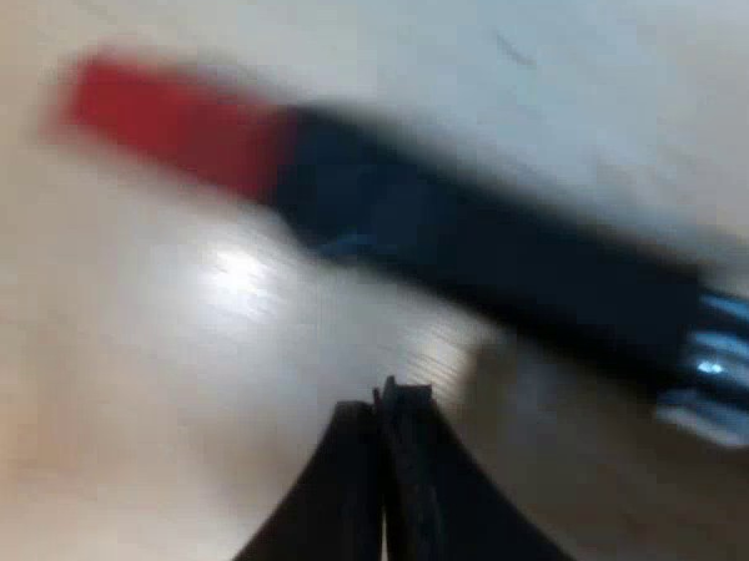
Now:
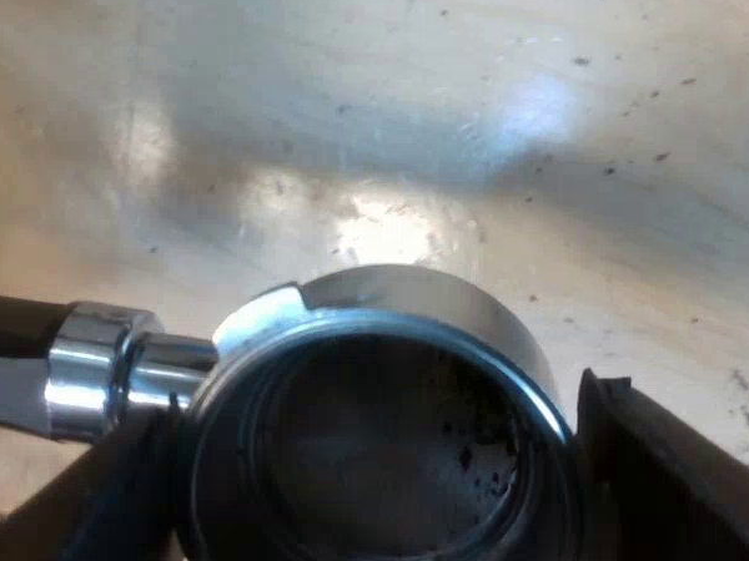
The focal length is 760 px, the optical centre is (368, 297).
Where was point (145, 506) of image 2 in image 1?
on the gripper
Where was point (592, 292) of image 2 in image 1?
out of view
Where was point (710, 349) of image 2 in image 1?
out of view
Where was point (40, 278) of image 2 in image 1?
out of view
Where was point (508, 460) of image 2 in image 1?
out of view
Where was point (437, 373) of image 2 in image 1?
out of view
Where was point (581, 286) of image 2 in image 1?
out of view
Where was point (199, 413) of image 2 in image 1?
out of view
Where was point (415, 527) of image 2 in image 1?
out of view
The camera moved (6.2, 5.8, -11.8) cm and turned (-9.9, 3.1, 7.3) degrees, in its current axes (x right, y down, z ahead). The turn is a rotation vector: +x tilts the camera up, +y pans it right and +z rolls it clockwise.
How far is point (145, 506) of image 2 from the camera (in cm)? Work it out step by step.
Same point in image 1: it moves with the camera, so can't triangulate
Depth by eye ≈ 9.7 cm
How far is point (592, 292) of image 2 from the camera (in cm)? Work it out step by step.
Same point in image 1: out of view, so can't triangulate
Depth by eye ≈ 23.8 cm
